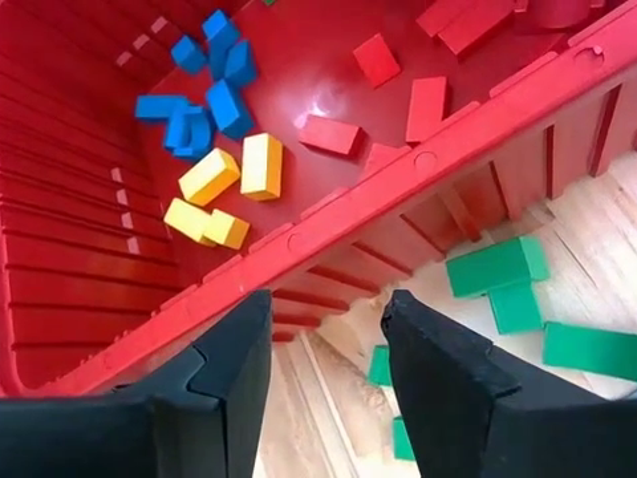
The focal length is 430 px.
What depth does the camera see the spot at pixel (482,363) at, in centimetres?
about 7.0 centimetres

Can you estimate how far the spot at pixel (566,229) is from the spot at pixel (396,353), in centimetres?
about 28.9 centimetres

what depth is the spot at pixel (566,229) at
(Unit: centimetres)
about 32.9 centimetres

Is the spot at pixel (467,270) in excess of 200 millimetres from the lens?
yes

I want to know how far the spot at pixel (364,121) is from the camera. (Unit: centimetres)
about 42.4 centimetres

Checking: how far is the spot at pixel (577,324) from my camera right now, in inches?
about 12.3 inches

